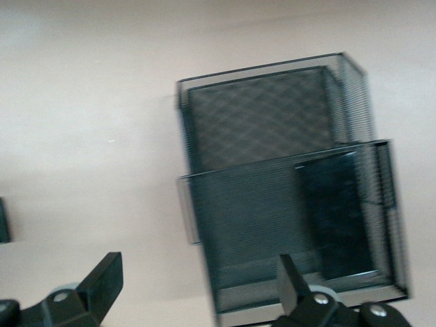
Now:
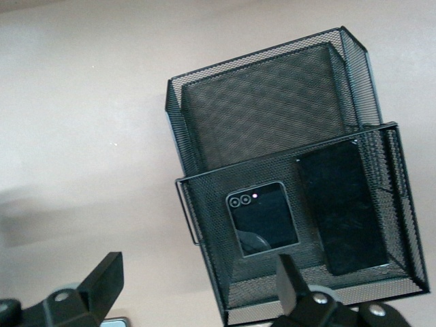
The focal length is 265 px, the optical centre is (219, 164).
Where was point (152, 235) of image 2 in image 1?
[139, 237]
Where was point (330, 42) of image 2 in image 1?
[326, 66]
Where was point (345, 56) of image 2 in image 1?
[341, 79]
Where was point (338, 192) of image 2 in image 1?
[334, 200]
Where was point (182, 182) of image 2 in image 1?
[186, 179]
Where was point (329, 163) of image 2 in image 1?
[328, 172]
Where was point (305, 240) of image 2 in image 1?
[298, 247]
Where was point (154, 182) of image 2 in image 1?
[148, 182]
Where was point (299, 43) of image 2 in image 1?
[300, 63]
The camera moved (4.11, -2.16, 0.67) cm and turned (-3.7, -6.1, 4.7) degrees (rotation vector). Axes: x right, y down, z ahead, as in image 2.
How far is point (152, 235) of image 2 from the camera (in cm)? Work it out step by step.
Match in image 1: (139, 237)
Lens distortion: small
With the camera's turn undone = (139, 237) rotated by (3.7, 6.1, -4.7) degrees = (175, 222)
Parallax in x = 175 − 152 = 23 px
Pixels from centre = 175 − 219 = -44 px
Depth = (focal length × move right − pixels from centre × move ahead) / parallax = (265 × 4.11 − (-44) × 0.67) / 23 = (1089.15 − (-29.48)) / 23 = 1118.63 / 23 = 48.6 cm
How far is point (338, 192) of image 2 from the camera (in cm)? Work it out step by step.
Match in image 1: (334, 200)
Lens distortion: small
With the camera's turn undone = (334, 200) rotated by (3.7, 6.1, -4.7) degrees = (371, 173)
Parallax in x = 371 − 338 = 33 px
Pixels from centre = 371 − 219 = 152 px
Depth = (focal length × move right − pixels from centre × move ahead) / parallax = (265 × 4.11 − 152 × 0.67) / 33 = (1089.15 − 101.84) / 33 = 987.31 / 33 = 29.9 cm
